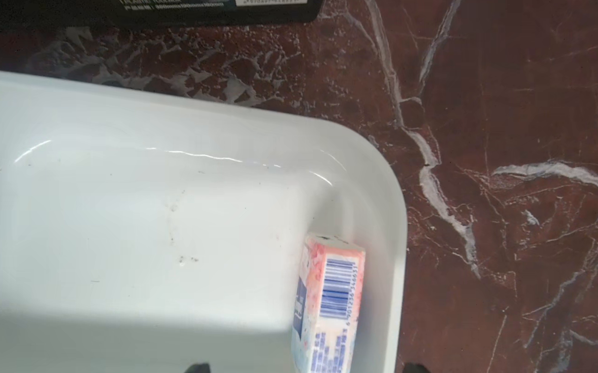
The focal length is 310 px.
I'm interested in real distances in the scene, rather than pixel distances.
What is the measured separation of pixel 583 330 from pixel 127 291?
13.27 inches

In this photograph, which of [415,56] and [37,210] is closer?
[37,210]

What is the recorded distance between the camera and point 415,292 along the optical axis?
22.3 cm

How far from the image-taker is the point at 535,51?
0.240 m

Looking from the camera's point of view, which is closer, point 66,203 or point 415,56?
point 66,203

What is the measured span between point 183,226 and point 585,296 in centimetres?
30.7

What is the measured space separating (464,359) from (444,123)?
0.164 m

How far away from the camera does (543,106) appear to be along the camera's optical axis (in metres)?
0.239

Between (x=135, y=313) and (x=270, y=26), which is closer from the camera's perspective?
(x=135, y=313)

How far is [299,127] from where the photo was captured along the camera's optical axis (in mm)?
153

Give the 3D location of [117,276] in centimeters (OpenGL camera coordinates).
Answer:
(-11.5, -5.4, -19.8)

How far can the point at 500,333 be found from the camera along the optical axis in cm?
22.7

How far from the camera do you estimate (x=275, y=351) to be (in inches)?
7.94

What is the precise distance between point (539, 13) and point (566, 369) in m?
0.258

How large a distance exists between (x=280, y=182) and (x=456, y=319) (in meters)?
0.161

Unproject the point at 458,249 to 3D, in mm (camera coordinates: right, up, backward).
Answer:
(118, -44, -227)

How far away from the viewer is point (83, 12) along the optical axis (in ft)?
0.600

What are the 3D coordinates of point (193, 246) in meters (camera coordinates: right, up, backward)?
(-0.069, -0.037, -0.203)

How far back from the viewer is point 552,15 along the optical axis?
24.3 cm

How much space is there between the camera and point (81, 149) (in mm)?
198

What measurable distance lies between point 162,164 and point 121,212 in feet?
0.126
